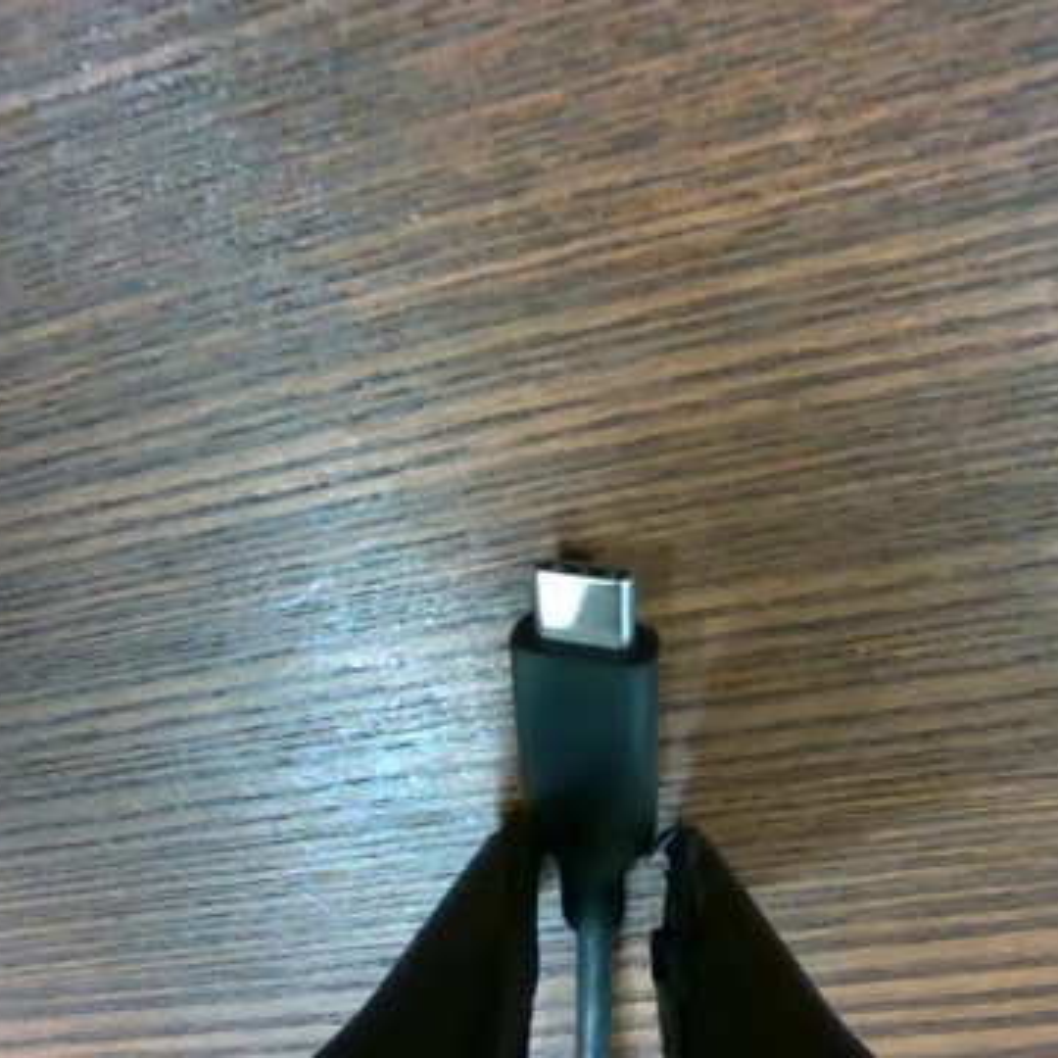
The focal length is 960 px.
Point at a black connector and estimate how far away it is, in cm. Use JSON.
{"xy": [583, 642], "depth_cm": 8.0}
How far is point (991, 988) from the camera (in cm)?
10.1
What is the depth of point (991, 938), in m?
0.097
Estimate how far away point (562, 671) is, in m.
0.080
